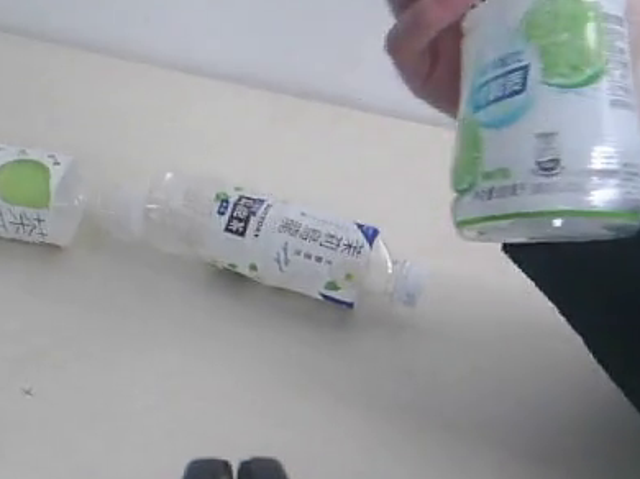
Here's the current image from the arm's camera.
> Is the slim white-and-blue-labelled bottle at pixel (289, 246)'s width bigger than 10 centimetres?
no
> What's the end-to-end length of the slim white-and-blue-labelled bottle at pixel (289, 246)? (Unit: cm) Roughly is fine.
24 centimetres
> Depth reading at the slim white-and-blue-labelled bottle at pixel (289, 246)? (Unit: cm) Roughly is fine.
56 centimetres
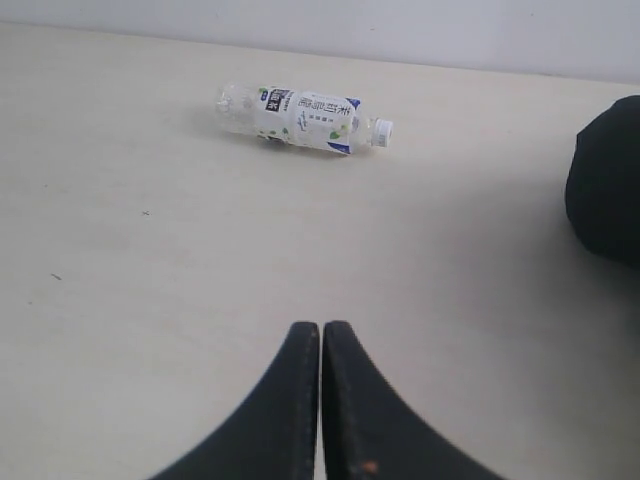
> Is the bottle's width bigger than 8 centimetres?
no
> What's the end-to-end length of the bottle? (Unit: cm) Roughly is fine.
21 centimetres
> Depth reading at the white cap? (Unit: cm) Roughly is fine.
55 centimetres
